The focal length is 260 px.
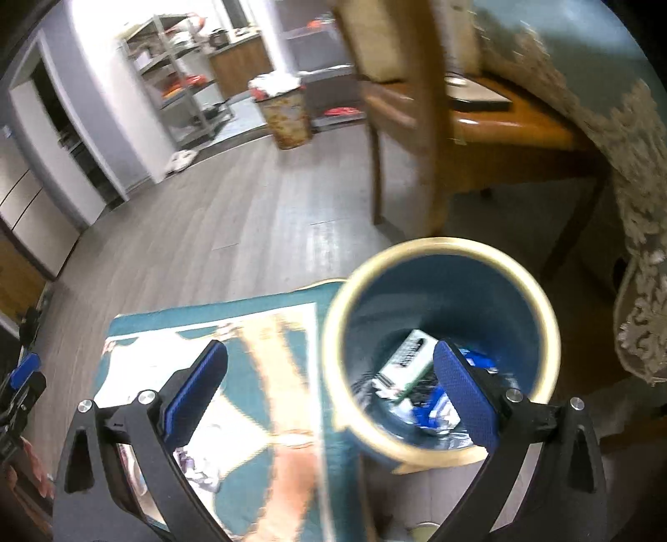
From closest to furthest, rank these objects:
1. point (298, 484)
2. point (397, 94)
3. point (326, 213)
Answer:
point (298, 484) < point (397, 94) < point (326, 213)

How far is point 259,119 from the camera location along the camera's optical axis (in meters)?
1.659

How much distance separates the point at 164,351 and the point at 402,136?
0.458 metres

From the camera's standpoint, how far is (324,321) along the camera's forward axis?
30.2cm

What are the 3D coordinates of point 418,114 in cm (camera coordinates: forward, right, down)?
(19.1, 7.9, -14.4)

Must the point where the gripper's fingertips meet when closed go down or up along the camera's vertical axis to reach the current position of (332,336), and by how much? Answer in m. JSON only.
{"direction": "down", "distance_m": 0.030}

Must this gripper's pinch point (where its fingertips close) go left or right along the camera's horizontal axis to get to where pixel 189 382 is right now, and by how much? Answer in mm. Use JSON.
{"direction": "left", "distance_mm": 50}

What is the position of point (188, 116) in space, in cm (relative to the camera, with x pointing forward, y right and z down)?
(178.1, -132.5, -144.0)

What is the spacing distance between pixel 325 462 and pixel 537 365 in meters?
0.246

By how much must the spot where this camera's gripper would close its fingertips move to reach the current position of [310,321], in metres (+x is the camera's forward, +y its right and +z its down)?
(0.178, -0.026, 0.023)

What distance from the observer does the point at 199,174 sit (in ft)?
4.238

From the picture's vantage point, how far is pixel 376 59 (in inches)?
10.62

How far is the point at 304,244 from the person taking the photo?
0.728 m

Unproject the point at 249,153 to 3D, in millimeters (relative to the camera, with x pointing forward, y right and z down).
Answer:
(1252, -446, -651)

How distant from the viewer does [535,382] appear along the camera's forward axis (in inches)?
7.30

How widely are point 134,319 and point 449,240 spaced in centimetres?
55.4

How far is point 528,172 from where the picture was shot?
0.698 feet

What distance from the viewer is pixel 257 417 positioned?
25.3cm

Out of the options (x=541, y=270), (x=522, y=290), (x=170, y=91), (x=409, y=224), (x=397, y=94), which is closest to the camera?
(x=522, y=290)

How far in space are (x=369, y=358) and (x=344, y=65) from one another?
122.0 centimetres

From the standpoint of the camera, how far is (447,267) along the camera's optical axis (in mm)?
308

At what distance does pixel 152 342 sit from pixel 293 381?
275 mm

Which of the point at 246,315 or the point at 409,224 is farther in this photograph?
the point at 409,224

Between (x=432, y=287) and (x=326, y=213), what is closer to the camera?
(x=432, y=287)

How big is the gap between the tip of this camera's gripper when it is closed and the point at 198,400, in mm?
74

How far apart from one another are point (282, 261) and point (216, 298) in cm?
22.2

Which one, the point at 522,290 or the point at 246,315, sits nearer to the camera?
the point at 522,290
